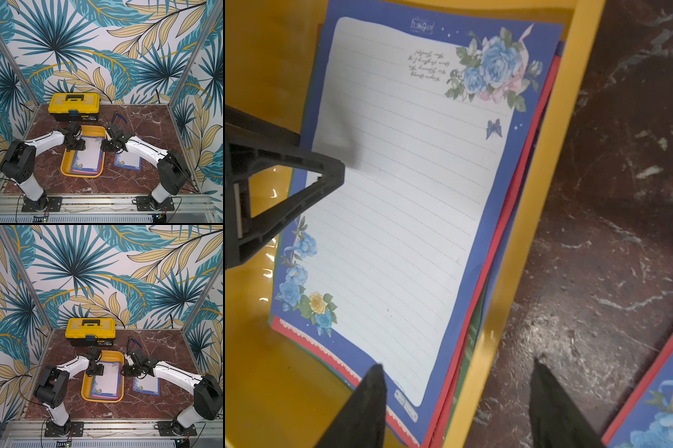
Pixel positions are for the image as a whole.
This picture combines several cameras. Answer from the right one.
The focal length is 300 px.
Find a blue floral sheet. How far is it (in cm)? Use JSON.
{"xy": [405, 176], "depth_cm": 19.8}
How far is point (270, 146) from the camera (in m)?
0.153
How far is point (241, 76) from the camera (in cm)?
22.3
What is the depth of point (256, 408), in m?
0.230
